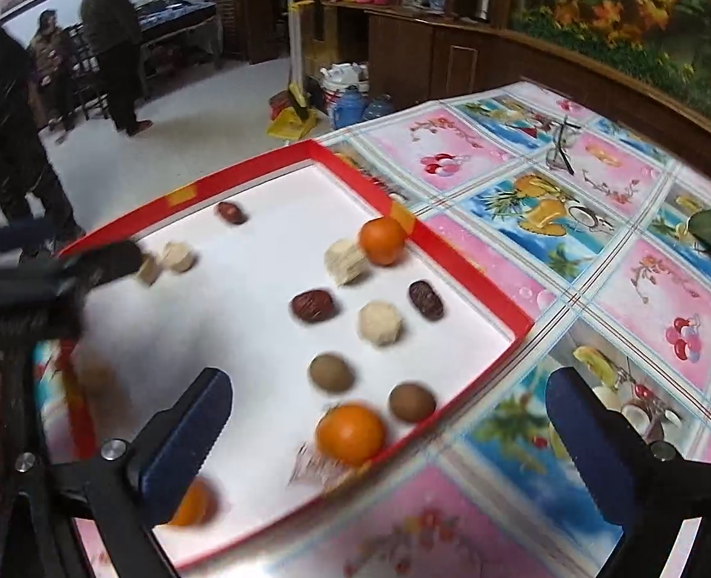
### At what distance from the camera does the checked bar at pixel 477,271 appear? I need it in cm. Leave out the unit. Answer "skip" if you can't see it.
skip

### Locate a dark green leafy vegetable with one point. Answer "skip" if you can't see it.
skip

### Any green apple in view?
no

